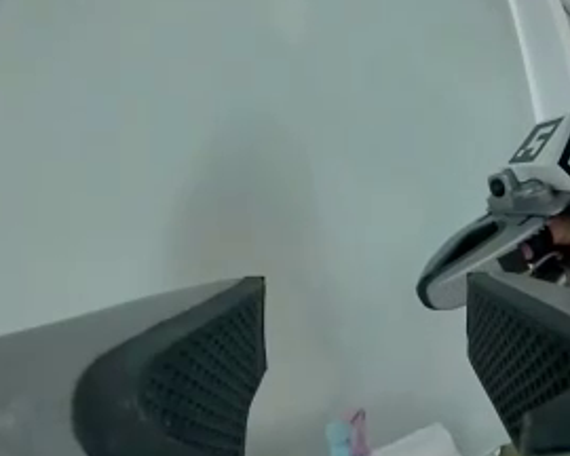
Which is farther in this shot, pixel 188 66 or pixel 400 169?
pixel 400 169

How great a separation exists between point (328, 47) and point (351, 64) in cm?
6.0

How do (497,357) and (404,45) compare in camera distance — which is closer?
(497,357)

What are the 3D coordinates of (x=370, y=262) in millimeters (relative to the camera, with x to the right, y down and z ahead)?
(152, 67, 582)

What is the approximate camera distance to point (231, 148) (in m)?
0.49

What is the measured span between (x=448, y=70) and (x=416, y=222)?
41.6 centimetres

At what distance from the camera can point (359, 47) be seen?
569 mm

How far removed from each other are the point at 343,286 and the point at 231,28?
1.585 ft

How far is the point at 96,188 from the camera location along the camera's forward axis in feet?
1.41

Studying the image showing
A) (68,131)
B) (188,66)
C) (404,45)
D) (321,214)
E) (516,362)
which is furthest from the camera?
(404,45)

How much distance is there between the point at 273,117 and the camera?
511mm

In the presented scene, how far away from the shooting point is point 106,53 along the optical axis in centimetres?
41.7

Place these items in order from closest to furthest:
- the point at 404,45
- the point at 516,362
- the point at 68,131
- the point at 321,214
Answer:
1. the point at 516,362
2. the point at 68,131
3. the point at 321,214
4. the point at 404,45

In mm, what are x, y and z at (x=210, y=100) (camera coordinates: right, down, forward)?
(-123, -191, 475)

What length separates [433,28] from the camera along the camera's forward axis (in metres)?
0.65

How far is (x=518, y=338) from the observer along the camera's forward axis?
6.6 centimetres

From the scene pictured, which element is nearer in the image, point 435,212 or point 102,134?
point 102,134

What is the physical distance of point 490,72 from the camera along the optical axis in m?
0.74

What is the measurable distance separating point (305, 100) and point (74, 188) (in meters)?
0.38

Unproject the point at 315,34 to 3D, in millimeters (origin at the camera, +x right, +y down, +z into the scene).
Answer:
(46, -364, 532)

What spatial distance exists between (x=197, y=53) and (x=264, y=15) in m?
0.15

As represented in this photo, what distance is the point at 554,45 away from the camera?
0.71 metres

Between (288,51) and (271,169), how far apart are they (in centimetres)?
22.0
